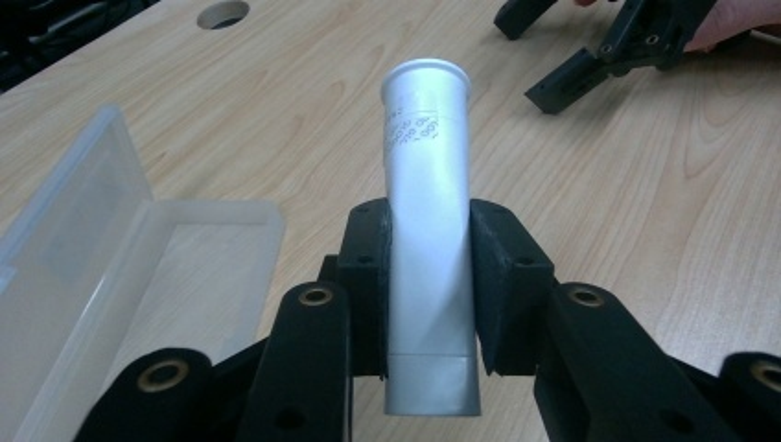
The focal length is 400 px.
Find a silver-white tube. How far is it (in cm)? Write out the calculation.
Position in the image: (424, 185)
Opposite edges: (428, 59), (432, 415)
Size in the image = sqrt((432 - 428)**2 + (415 - 59)**2) = 356 px
Physical size ~ 9.5 cm
Depth = focal length * physical size / size in the image = 400 * 9.5 / 356 = 10.7 cm
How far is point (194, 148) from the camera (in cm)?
26.8
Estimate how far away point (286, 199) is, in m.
0.23
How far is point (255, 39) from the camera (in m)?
0.34
